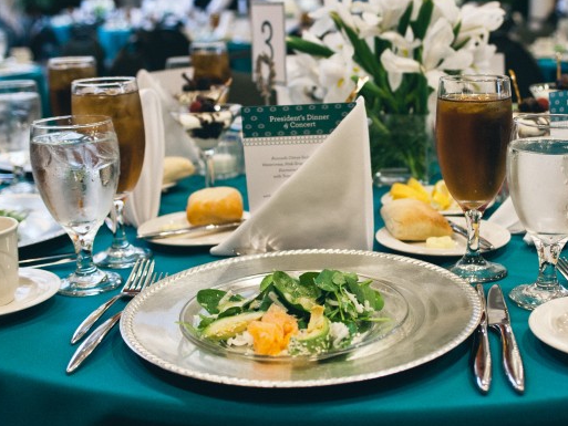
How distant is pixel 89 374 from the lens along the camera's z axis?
833 mm

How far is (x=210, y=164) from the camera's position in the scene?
5.06 ft

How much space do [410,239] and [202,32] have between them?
6114mm

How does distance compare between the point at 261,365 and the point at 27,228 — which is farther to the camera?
the point at 27,228

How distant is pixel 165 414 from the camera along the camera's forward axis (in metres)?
0.76

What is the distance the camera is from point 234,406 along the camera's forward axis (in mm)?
741

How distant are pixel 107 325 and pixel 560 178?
55 cm

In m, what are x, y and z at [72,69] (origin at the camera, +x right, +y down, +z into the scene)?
(-0.44, -0.31, 1.69)

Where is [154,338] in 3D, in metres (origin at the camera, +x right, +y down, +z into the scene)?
(-0.14, 0.13, 0.85)

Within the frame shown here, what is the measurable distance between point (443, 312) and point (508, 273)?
0.24 metres

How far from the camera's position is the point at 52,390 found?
2.68 feet

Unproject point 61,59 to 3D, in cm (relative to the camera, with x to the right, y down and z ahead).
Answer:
(-50, -35, 179)

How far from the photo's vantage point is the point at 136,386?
796 millimetres

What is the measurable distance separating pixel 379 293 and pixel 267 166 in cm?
45

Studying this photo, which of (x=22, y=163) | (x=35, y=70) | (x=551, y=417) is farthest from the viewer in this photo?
(x=35, y=70)

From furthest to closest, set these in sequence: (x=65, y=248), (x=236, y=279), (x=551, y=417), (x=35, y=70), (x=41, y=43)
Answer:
1. (x=41, y=43)
2. (x=35, y=70)
3. (x=65, y=248)
4. (x=236, y=279)
5. (x=551, y=417)

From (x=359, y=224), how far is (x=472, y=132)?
0.23m

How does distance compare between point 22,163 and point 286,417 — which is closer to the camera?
point 286,417

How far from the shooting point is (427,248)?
44.4 inches

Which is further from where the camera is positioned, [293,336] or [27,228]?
[27,228]

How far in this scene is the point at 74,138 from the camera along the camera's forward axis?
3.36 ft

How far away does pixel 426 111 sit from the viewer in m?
1.51

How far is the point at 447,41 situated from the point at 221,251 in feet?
1.98
